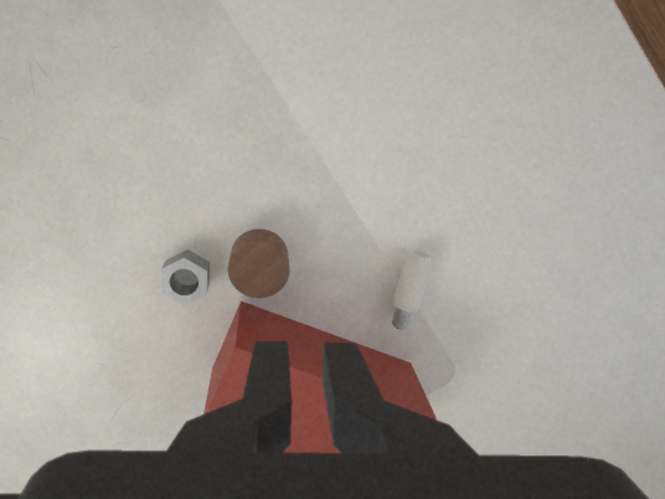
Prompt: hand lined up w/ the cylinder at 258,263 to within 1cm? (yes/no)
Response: no

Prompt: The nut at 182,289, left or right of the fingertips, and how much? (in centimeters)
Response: left 5.9

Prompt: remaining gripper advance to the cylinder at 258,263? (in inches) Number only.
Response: 5.7

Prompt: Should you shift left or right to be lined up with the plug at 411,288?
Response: right

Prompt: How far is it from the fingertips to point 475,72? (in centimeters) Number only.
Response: 20.3

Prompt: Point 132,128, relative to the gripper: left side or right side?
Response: left

